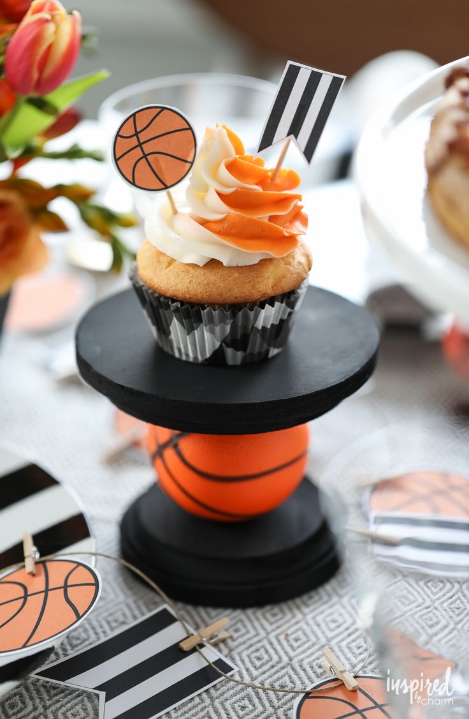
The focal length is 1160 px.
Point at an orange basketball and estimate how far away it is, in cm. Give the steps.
Location: (228, 470)
Edges: (155, 469), (303, 470)
Apparent size = √((303 − 155)² + (470 − 469)²) = 148 px
Physical size ≈ 6.2 cm
Distance from the camera = focal length × physical size / apparent size = 1160 × 6.2 / 148 = 48.6 cm
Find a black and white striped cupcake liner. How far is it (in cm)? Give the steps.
Location: (220, 326)
Edges: (148, 319), (288, 330)
Apparent size = √((288 − 148)² + (330 − 319)²) = 140 px
Physical size ≈ 5.7 cm
Distance from the camera = focal length × physical size / apparent size = 1160 × 5.7 / 140 = 47.2 cm
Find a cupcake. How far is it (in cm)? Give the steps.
Location: (225, 259)
Edges: (206, 363), (238, 139)
Apparent size = √((238 − 206)² + (363 − 139)²) = 226 px
Physical size ≈ 8.9 cm
Distance from the camera = focal length × physical size / apparent size = 1160 × 8.9 / 226 = 45.7 cm
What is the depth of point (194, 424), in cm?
45.0
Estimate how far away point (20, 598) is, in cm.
45.0
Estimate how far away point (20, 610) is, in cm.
44.5
